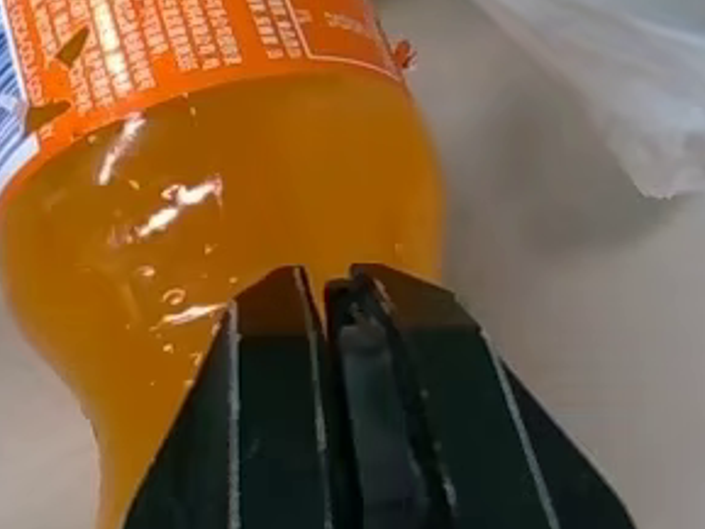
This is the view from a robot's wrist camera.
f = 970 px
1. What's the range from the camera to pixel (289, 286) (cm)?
Roughly 9.0 centimetres from the viewpoint.
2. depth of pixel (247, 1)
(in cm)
Maybe 10.8 centimetres.
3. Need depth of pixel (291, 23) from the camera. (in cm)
I'd estimate 10.9 centimetres.
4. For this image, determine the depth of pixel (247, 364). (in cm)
7.2 centimetres from the camera.
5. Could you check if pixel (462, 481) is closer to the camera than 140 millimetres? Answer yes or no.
Yes.
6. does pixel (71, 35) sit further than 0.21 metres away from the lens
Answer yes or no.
No.
